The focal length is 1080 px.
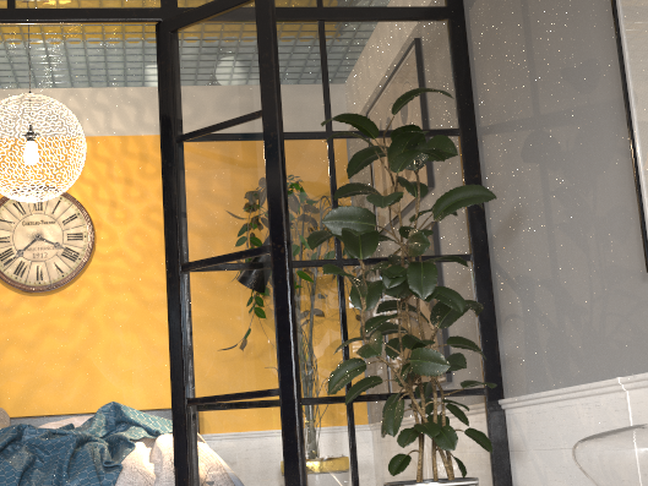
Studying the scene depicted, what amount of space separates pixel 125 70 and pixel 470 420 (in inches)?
144

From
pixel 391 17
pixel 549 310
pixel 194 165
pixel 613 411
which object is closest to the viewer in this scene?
pixel 613 411

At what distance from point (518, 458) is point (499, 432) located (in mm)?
155

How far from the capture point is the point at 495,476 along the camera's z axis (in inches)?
180

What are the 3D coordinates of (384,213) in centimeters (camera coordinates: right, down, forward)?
(26, -13, 473)

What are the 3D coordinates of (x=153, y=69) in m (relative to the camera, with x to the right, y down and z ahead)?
(-1.12, -1.15, 7.09)

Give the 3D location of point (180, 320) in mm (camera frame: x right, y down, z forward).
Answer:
(-590, 317, 4438)

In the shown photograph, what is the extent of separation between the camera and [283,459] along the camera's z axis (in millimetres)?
4050

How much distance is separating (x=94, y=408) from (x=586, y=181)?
13.6 feet

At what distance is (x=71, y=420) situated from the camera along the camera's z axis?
6.18m

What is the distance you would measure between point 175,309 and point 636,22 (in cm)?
215

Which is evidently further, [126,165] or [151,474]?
[126,165]

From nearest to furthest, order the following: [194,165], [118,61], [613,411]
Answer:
[613,411]
[194,165]
[118,61]

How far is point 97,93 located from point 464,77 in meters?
3.28

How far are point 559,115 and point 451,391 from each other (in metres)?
1.31

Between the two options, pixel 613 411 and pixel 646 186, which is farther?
pixel 613 411

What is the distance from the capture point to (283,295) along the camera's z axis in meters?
4.14

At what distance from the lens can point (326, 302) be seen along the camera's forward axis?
4.60 metres

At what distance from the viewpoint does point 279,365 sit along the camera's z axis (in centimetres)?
411

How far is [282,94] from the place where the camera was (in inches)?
187

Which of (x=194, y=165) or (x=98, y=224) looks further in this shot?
(x=98, y=224)

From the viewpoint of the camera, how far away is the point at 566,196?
3.91 meters

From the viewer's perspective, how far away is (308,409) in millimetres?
4494
